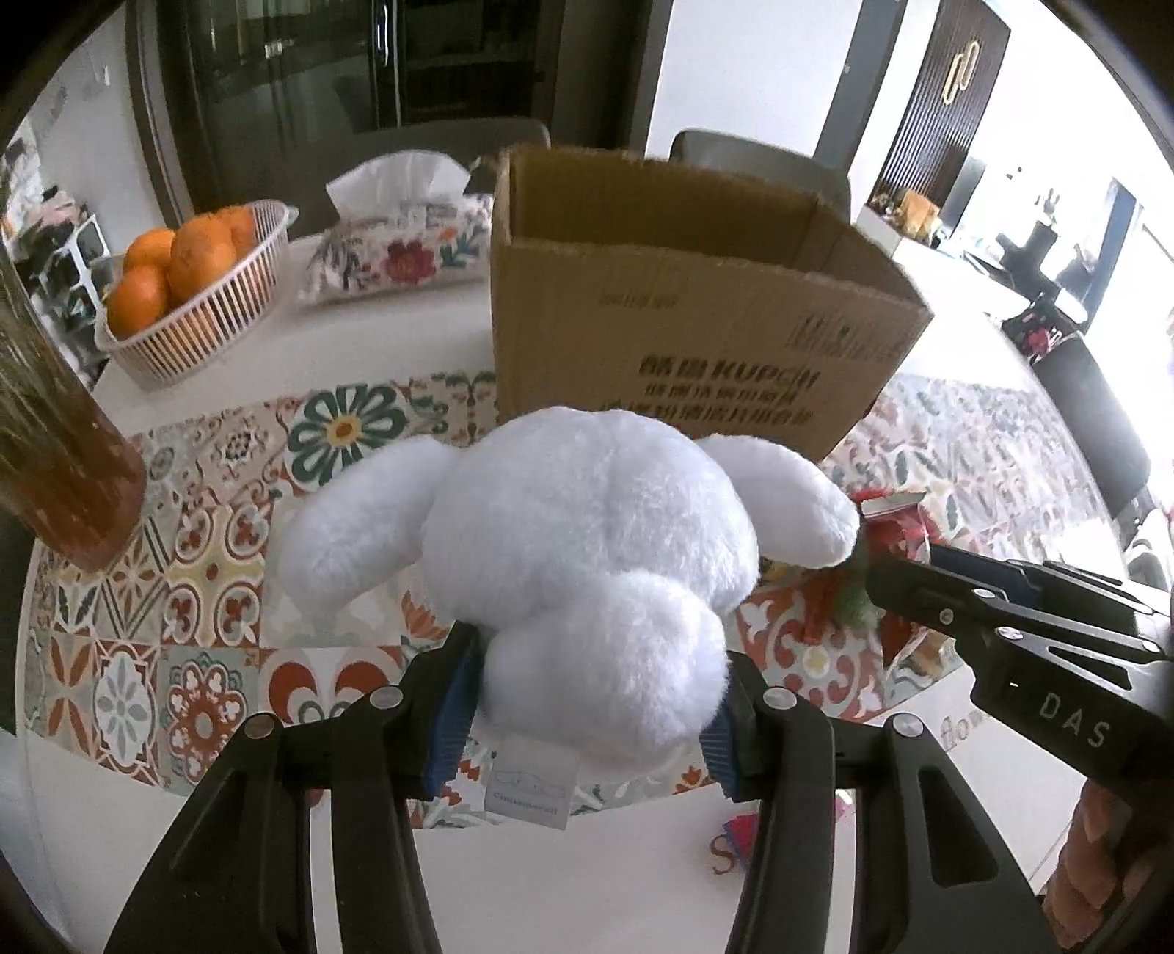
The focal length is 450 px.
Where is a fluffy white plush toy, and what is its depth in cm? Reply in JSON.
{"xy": [596, 544], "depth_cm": 8.4}
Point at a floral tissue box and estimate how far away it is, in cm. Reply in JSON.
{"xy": [434, 243], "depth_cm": 33.1}
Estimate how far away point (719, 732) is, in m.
0.076
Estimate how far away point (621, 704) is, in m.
0.068
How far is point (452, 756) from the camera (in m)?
0.075
